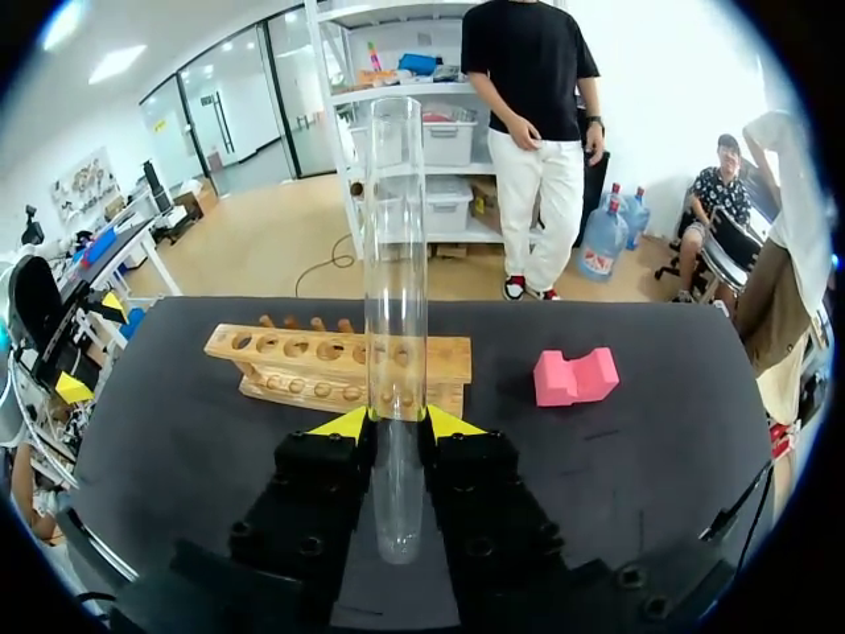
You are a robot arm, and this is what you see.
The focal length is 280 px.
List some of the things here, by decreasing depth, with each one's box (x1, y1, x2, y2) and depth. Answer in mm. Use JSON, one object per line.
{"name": "cardboard box", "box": [173, 178, 218, 217], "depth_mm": 2809}
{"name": "cardboard box", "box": [469, 176, 540, 234], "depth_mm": 1472}
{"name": "clear plastic storage bin", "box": [425, 176, 473, 236], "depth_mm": 1353}
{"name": "blue water bottle", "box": [619, 186, 650, 250], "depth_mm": 1291}
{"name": "blue water bottle", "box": [578, 195, 628, 281], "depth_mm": 1161}
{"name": "clear plastic storage bin", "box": [422, 122, 477, 166], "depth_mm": 1102}
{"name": "pink block", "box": [533, 350, 577, 407], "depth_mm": 217}
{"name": "pink block", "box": [569, 347, 619, 402], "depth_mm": 217}
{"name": "wooden test tube rack", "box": [205, 324, 471, 417], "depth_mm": 197}
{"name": "clear plastic storage bin", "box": [350, 122, 401, 168], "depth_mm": 92}

